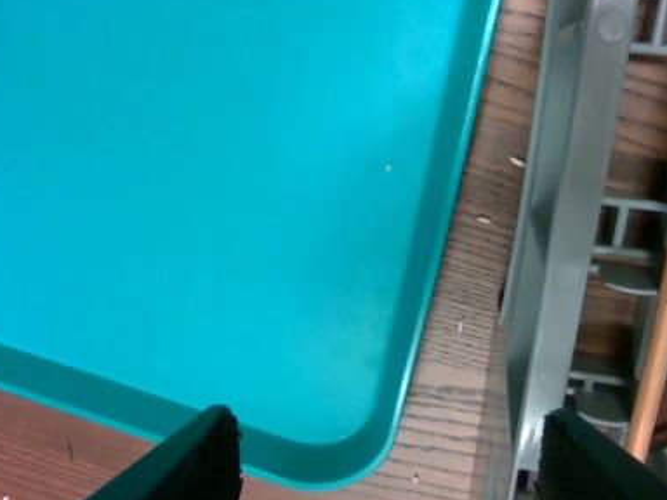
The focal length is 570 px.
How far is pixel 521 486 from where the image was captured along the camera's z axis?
14.5 cm

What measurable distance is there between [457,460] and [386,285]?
0.093 m

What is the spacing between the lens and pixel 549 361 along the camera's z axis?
129 mm

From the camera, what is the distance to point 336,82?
22.4cm

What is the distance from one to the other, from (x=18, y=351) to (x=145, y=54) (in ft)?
0.581

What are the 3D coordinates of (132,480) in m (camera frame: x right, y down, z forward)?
(-0.024, 0.028, 0.071)

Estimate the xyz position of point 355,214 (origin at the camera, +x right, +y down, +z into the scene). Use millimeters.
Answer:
(10, -15, 239)

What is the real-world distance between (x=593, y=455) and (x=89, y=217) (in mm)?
260

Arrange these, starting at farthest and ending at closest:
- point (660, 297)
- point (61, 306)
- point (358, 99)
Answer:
point (61, 306), point (358, 99), point (660, 297)

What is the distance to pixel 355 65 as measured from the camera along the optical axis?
22.0 centimetres

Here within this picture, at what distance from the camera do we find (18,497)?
0.362 meters

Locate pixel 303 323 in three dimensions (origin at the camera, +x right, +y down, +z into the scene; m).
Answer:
(-0.013, 0.034, 0.263)

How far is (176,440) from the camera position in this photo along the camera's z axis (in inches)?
3.25

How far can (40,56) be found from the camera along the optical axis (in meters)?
0.261

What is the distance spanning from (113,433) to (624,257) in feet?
0.904

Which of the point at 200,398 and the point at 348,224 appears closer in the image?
the point at 348,224

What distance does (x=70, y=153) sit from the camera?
0.272 meters

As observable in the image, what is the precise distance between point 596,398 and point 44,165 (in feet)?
0.874

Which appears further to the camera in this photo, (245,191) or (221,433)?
(245,191)

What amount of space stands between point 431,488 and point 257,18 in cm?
22.8

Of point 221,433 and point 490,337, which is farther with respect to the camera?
point 490,337

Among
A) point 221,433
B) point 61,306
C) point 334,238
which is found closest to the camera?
point 221,433

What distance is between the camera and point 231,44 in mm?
233
